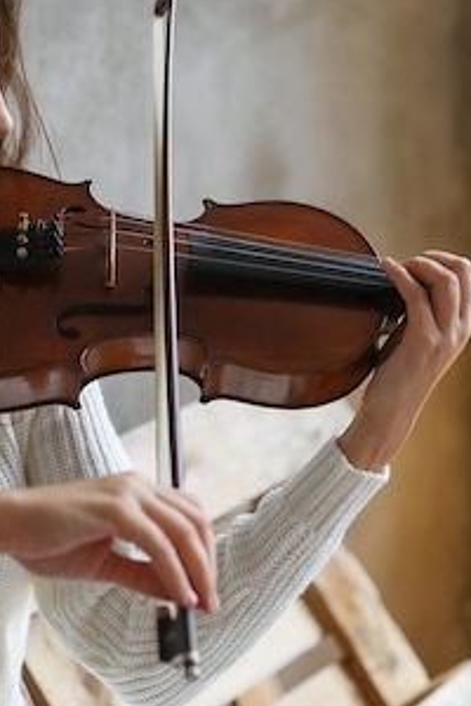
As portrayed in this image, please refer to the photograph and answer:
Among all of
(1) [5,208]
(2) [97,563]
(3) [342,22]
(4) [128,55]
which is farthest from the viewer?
(3) [342,22]

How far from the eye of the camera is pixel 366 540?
135 inches

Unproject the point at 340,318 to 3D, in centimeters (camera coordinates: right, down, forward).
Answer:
(9, -3, 171)

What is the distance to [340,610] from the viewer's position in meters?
2.65

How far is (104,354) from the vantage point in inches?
65.5

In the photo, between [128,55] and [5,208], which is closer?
[5,208]

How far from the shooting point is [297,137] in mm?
3148

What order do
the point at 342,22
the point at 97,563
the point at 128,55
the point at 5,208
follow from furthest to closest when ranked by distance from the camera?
1. the point at 342,22
2. the point at 128,55
3. the point at 5,208
4. the point at 97,563

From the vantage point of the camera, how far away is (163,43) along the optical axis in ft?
4.81

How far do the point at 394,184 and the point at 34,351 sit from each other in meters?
1.86

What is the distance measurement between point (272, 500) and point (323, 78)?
1569mm

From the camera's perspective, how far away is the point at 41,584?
1796 millimetres

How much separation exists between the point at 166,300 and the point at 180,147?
1.43 metres

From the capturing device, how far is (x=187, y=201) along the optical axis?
9.54ft

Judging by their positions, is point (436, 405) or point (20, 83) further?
point (436, 405)

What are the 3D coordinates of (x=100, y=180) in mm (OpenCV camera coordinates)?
(-190, -242, 2733)

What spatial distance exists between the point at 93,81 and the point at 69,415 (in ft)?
3.47

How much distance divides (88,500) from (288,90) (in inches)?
73.4

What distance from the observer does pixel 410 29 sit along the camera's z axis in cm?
342

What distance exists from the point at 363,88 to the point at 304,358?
5.54ft

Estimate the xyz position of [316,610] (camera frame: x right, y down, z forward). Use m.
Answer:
(0.11, 0.35, 2.66)

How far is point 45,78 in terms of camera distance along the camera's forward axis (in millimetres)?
2632

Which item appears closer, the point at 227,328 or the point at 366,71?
the point at 227,328
